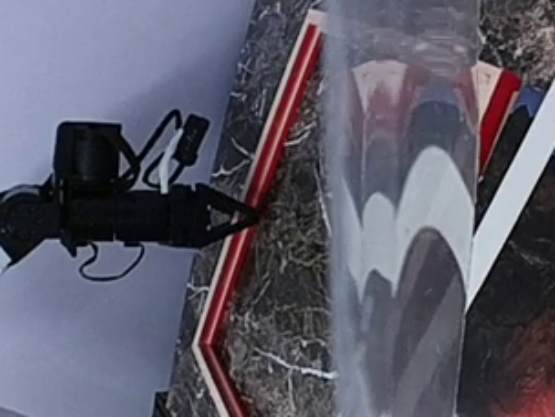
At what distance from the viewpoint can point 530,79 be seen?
1.242 ft

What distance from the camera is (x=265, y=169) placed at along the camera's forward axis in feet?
2.35

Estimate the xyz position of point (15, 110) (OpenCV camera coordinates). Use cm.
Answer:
(-36.9, -13.5, 82.1)

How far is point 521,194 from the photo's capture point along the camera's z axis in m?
0.36

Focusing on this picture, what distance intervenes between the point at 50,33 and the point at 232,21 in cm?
27.7

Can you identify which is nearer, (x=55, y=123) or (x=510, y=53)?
(x=510, y=53)

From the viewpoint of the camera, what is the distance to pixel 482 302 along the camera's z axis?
0.38 m

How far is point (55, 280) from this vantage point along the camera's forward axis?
86.3cm

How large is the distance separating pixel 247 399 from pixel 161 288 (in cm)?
31.4

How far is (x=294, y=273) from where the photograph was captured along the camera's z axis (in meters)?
0.61

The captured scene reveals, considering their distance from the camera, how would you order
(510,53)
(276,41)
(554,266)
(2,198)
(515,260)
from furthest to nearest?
1. (276,41)
2. (2,198)
3. (510,53)
4. (515,260)
5. (554,266)

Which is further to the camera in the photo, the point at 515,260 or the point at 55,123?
the point at 55,123

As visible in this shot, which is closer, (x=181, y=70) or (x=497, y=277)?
(x=497, y=277)

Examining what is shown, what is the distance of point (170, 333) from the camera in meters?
0.94

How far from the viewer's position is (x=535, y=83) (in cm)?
37.2

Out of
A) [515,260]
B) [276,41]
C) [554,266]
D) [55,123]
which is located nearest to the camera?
[554,266]

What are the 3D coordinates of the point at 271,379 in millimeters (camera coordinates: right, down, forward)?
(-9, 171, 615)

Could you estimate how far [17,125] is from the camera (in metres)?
0.82

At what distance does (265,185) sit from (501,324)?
396 millimetres

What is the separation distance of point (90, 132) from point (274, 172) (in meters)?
0.21

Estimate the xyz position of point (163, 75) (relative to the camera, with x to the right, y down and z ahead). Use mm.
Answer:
(-170, -193, 900)

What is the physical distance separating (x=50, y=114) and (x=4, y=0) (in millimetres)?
175

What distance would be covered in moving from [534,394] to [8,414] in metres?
0.57
